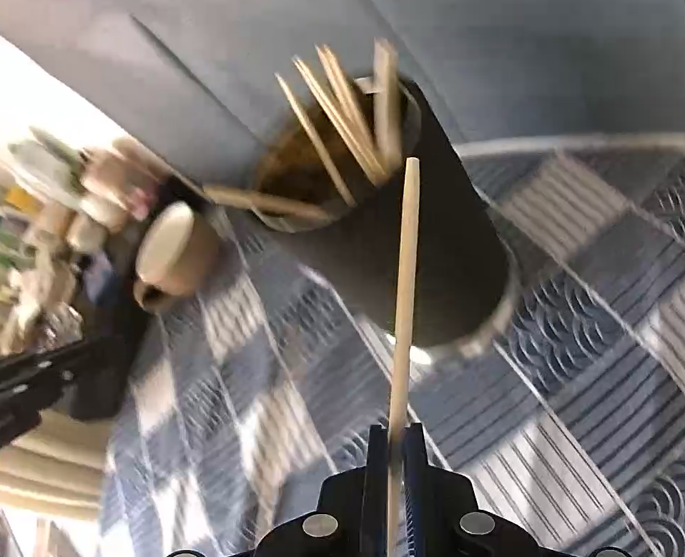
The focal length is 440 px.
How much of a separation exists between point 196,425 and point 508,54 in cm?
42.6

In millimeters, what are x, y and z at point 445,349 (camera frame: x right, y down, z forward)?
(70, 48, 289)

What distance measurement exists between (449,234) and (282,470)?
231 mm

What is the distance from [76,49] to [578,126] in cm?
49.1

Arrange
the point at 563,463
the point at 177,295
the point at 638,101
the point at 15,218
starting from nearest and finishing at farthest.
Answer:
the point at 563,463
the point at 638,101
the point at 177,295
the point at 15,218

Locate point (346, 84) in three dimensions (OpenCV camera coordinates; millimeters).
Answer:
(0, -108, 226)

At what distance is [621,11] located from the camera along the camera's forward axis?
0.19 metres

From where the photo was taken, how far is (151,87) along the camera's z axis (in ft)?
1.32

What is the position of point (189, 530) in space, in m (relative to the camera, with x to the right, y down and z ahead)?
(-0.153, 0.234, 0.352)

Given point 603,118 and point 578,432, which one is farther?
point 603,118

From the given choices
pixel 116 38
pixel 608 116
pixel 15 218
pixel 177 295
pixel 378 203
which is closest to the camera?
pixel 378 203

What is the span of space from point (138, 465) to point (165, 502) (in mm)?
76

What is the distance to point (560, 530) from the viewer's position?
19.8 cm

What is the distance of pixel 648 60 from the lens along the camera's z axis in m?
0.21

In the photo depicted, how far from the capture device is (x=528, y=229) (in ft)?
1.00

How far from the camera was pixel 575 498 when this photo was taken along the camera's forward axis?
20.3 cm

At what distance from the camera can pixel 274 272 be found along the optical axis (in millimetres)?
445

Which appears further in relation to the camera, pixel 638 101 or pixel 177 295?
pixel 177 295

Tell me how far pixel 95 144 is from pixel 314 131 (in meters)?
0.47

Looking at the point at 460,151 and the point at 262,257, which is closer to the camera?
the point at 460,151

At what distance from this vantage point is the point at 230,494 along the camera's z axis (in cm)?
34.4

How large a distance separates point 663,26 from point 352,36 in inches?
8.52

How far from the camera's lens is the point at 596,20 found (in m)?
0.21
